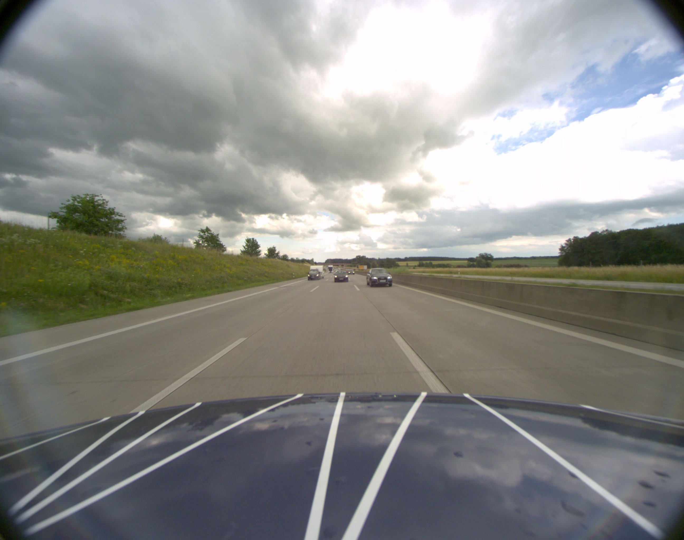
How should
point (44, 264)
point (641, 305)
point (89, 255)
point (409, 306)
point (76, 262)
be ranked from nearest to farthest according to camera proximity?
point (641, 305)
point (409, 306)
point (44, 264)
point (76, 262)
point (89, 255)

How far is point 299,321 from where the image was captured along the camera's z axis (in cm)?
784

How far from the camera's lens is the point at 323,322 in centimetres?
760

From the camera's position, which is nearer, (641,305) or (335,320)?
(641,305)

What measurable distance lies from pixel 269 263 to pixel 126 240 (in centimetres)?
3444

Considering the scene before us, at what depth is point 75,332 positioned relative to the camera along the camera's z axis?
23.8 ft

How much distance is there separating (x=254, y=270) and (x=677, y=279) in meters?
47.9

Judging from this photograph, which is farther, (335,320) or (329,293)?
(329,293)

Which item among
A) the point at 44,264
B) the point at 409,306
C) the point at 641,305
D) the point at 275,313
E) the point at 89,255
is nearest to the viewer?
the point at 641,305

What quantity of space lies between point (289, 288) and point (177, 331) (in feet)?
49.7

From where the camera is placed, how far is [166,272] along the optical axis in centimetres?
2072

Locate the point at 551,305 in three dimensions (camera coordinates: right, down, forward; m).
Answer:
(5.65, 0.89, 6.54)

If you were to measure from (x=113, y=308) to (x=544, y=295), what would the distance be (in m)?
18.7

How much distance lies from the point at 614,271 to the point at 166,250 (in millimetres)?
49366

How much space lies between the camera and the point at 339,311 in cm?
942

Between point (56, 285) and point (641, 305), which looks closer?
point (641, 305)

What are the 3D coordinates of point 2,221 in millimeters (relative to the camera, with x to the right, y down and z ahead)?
(-21421, -3207, 15083)

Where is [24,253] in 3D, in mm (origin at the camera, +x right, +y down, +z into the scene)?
(-16889, -1006, 12740)

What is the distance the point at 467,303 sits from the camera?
10389 mm

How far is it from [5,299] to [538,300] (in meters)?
19.7

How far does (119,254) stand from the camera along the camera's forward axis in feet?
66.4

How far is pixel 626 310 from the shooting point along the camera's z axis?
15.8 feet

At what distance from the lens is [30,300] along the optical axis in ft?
33.9
